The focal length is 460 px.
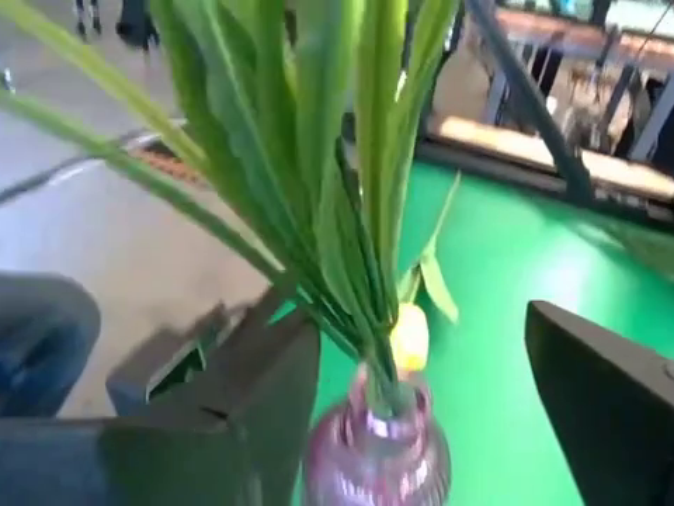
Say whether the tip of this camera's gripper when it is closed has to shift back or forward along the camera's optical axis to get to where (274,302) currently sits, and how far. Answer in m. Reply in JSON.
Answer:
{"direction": "forward", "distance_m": 0.268}

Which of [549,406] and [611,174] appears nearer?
[549,406]

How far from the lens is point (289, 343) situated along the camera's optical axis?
0.267ft

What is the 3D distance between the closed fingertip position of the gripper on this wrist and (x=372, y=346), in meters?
0.014

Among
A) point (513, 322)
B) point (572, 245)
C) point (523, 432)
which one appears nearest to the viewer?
point (523, 432)

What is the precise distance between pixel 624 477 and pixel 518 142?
2.076 feet

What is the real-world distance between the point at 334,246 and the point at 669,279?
472 mm

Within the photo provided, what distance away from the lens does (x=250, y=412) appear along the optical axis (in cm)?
6.4

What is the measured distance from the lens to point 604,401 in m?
0.072

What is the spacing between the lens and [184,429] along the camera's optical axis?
4.8 cm

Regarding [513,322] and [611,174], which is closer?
[513,322]

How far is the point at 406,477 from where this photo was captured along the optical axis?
16.0cm

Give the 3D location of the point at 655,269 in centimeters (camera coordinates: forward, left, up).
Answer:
(44.2, -32.7, -1.7)

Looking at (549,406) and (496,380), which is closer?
(549,406)

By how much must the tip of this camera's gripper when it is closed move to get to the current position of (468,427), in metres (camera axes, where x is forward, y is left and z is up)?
(0.185, -0.067, -0.096)

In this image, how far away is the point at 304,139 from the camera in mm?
89

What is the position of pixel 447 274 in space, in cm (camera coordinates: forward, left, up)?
(41.8, -10.3, -2.0)

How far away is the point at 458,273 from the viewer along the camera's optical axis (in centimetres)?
42.1

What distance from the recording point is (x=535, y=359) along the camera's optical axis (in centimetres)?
9.8

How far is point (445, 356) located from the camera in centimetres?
34.1

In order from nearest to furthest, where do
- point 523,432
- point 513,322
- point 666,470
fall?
point 666,470
point 523,432
point 513,322

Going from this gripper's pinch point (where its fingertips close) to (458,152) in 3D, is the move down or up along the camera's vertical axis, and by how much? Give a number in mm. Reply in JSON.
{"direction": "up", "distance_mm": 155}

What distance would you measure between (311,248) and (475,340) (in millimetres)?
287

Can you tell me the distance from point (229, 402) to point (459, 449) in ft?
0.848

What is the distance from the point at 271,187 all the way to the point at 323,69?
0.086 ft

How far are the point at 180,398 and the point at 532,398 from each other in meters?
0.309

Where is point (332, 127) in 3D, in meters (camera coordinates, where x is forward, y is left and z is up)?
(0.088, 0.001, 0.024)
